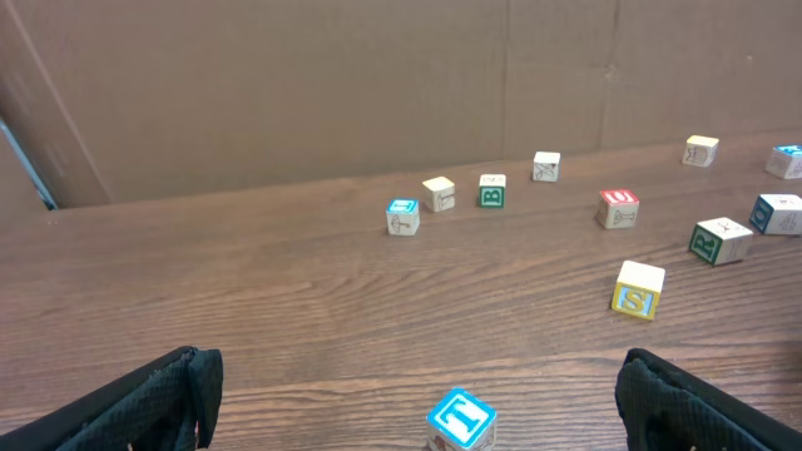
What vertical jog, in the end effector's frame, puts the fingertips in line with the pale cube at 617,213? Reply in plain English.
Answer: You'd move 4.0 inches down.
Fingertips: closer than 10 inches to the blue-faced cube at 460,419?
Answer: yes
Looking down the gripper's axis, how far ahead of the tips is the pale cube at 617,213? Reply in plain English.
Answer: 12.5 inches ahead.
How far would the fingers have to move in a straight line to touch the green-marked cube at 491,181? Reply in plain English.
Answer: Roughly 16.6 inches.
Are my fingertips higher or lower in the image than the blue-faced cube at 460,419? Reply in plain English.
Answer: The fingertips are higher in the image.
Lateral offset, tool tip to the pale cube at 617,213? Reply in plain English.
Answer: 8.8 inches right or so.
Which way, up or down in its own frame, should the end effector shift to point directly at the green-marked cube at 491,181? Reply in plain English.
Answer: You'd move down.
